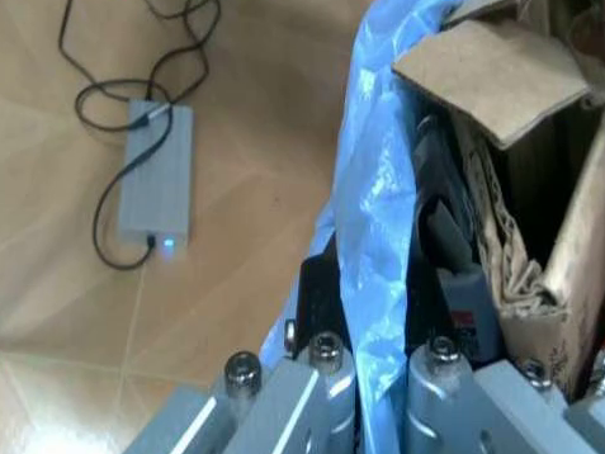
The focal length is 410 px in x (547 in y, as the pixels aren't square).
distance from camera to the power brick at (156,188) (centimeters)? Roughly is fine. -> 85 centimeters.
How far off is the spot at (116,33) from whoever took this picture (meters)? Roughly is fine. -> 1.01 meters.
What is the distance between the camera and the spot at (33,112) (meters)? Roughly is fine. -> 0.88 meters.
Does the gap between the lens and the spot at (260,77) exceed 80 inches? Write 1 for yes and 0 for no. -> 0
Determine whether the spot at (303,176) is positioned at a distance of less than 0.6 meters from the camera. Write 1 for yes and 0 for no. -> 0
